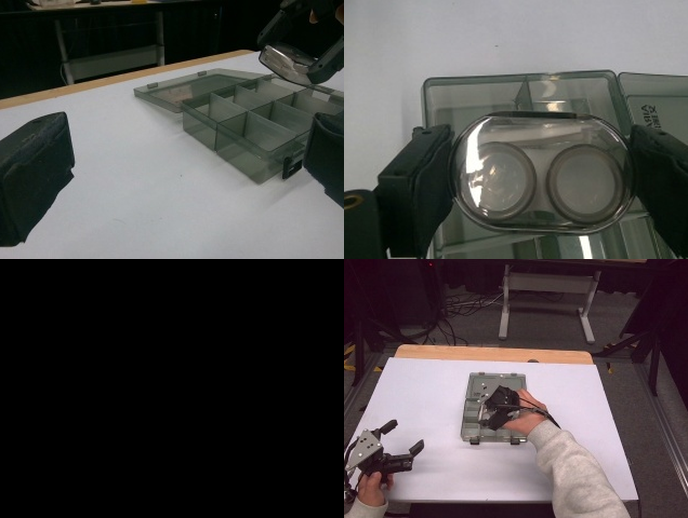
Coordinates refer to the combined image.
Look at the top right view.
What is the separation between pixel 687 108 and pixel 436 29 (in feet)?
0.726

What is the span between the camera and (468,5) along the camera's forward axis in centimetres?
23.6

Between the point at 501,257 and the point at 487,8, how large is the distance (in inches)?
7.85

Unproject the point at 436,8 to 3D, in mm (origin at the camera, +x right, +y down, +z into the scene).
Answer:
(-67, -103, 229)

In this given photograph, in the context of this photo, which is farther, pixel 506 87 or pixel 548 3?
pixel 548 3

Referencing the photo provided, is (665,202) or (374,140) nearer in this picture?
(665,202)

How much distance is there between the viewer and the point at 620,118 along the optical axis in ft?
0.621

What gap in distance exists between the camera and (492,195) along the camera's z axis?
0.249ft

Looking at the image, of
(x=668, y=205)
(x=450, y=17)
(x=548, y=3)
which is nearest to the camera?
(x=668, y=205)

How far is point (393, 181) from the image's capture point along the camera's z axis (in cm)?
6.2

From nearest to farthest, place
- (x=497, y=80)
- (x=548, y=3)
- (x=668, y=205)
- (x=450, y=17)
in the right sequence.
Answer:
1. (x=668, y=205)
2. (x=497, y=80)
3. (x=450, y=17)
4. (x=548, y=3)

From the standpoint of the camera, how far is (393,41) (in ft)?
0.696

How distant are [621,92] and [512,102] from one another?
79 mm

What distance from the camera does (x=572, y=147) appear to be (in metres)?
0.077

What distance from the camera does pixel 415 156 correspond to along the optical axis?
73mm

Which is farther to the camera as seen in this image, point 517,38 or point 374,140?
point 517,38

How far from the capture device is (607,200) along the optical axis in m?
0.076

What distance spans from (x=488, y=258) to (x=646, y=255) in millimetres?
108

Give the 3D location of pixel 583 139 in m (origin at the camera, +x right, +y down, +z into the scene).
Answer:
(0.020, 0.003, 0.079)

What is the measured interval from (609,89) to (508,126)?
0.138 metres

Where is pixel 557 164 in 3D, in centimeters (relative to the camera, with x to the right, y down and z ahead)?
(1.2, 1.0, 7.7)

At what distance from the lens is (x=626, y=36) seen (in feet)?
0.856
